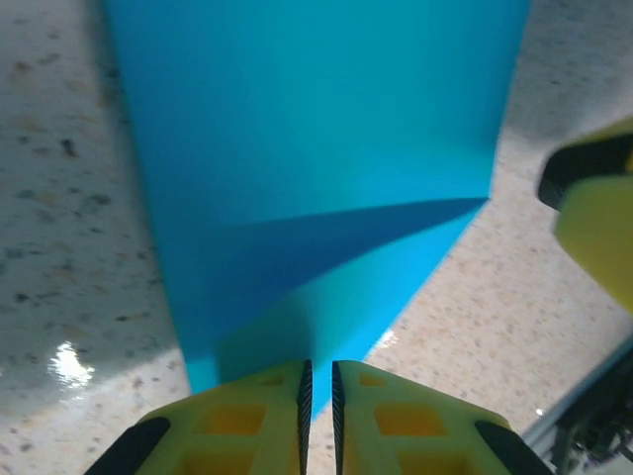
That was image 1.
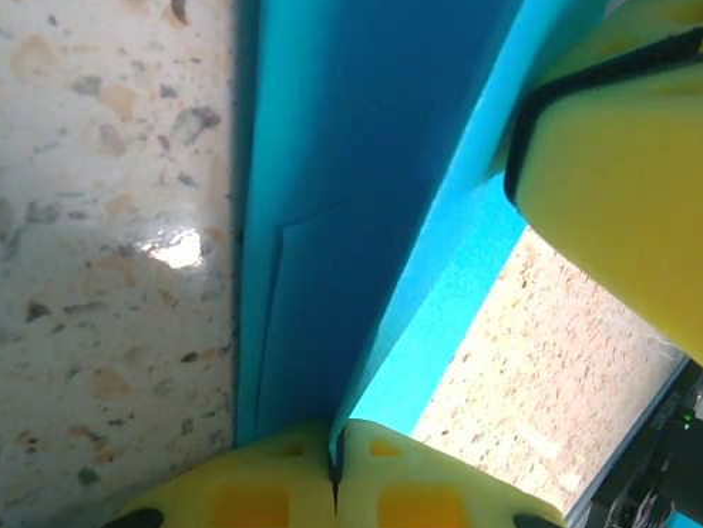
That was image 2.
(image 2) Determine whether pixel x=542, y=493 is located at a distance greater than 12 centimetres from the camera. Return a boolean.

true

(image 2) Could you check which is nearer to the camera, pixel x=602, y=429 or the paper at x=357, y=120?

the paper at x=357, y=120

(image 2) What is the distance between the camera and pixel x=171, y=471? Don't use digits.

seven centimetres

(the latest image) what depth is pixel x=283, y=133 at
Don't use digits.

six centimetres

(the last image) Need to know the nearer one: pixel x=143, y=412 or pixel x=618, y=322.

pixel x=143, y=412

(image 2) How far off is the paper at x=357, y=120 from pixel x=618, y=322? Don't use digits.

nineteen centimetres

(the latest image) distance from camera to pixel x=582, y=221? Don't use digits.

six centimetres

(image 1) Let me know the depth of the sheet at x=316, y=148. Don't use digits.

ten centimetres

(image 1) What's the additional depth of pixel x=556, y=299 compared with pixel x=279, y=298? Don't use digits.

eleven centimetres

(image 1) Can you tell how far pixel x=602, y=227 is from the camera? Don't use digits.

eight centimetres

